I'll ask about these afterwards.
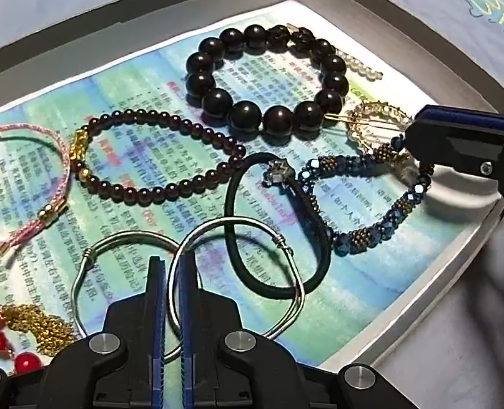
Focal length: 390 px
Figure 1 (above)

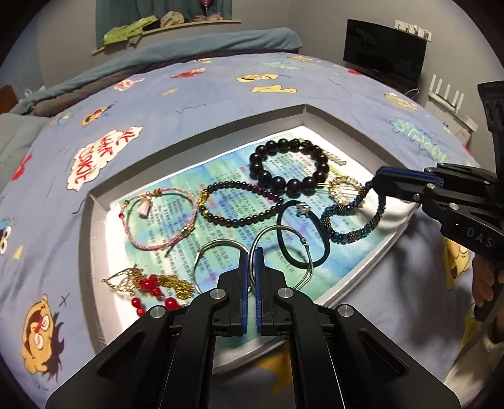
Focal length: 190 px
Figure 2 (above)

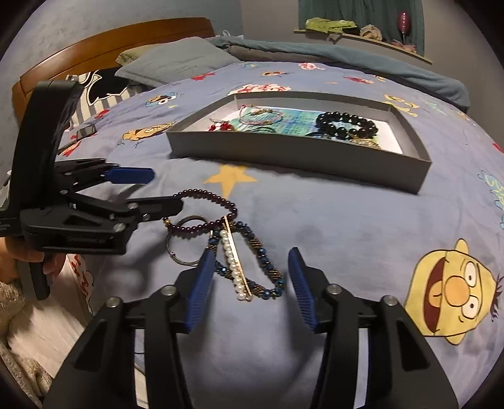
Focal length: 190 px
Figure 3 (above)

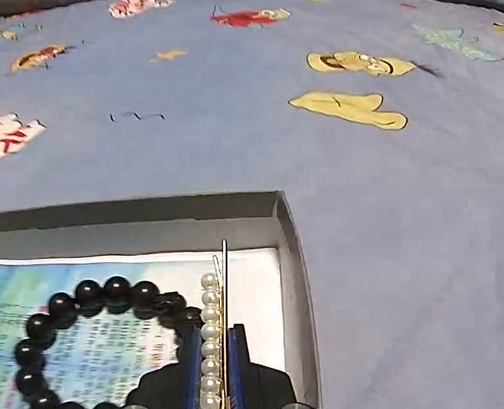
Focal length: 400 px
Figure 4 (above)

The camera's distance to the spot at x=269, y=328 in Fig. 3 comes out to 10.8 centimeters.
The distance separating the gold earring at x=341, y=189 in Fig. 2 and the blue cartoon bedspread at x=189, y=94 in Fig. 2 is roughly 38.6 centimeters.
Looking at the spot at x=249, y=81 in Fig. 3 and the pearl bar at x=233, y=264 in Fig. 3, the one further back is the spot at x=249, y=81 in Fig. 3.
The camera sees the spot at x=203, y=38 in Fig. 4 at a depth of 53.3 centimeters.
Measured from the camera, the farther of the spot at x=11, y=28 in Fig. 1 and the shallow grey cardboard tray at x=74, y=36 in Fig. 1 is the spot at x=11, y=28 in Fig. 1.
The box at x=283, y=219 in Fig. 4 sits 17.8 centimeters from the camera.
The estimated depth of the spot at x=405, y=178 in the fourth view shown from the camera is 24.9 centimeters.
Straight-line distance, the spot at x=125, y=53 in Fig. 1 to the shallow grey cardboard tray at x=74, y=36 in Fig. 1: 3.2 centimeters.
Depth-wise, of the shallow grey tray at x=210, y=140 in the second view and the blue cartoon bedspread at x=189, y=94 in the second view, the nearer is the shallow grey tray.
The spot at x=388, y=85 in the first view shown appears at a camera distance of 20.0 centimeters.
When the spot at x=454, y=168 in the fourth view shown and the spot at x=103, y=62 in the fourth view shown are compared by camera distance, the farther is the spot at x=103, y=62 in the fourth view shown.
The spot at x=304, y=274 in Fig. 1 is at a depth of 13.7 centimeters.
